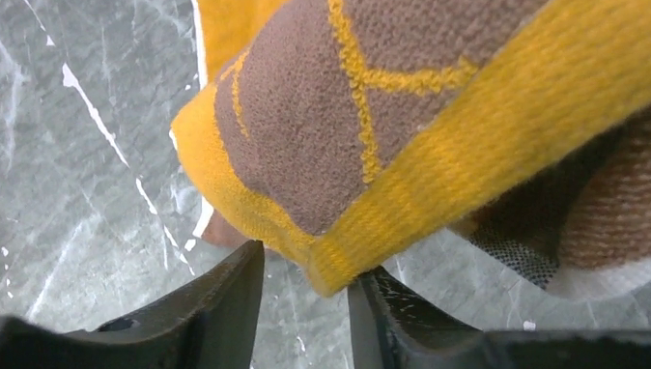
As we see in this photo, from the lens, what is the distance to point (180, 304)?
3.40 inches

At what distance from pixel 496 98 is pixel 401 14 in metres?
0.023

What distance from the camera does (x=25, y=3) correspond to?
335 mm

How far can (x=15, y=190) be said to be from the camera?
29.5 centimetres

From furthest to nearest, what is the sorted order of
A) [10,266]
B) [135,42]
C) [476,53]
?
[135,42] → [10,266] → [476,53]

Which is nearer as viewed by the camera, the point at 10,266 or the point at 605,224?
the point at 605,224

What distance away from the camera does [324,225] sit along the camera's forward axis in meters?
0.112

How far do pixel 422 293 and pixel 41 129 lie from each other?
0.304 metres

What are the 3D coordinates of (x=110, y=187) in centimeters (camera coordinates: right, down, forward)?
(-15.6, 0.3, 29.8)

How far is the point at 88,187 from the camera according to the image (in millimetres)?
298

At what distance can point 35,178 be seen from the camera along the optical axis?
11.72 inches

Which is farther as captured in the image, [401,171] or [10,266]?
[10,266]

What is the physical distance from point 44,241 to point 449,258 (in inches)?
11.25

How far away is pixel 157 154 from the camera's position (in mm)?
306

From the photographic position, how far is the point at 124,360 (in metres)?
0.045

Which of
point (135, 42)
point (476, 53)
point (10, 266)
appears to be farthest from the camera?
point (135, 42)

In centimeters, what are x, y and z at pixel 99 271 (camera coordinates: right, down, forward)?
(-15.6, 6.0, 28.2)

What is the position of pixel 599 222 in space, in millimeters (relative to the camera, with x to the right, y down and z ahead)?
(58, 8, 89)

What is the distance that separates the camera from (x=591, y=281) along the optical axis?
0.313 feet

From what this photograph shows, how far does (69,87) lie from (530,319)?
380 millimetres

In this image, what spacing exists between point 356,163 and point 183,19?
0.296 m

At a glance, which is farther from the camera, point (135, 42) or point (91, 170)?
point (135, 42)
